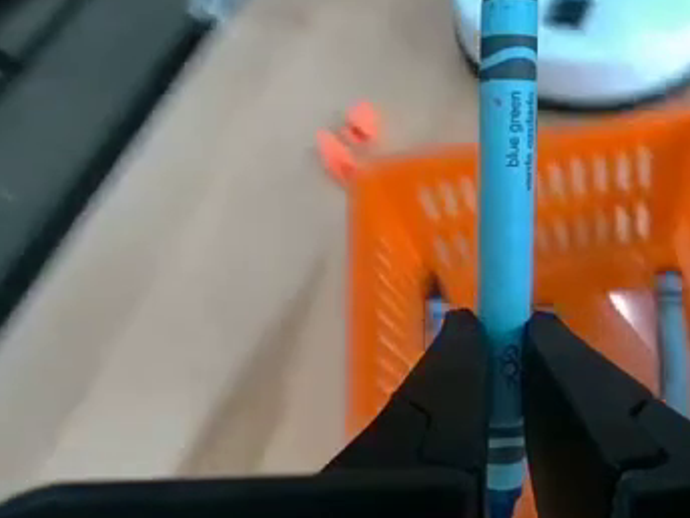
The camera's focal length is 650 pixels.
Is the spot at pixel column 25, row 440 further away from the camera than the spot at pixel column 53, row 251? No
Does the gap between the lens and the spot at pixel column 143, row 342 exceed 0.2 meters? Yes
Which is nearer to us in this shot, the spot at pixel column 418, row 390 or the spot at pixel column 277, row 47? spot at pixel column 418, row 390
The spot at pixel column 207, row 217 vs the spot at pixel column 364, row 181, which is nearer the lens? spot at pixel column 364, row 181
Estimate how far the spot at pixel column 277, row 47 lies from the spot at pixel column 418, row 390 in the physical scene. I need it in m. 0.296
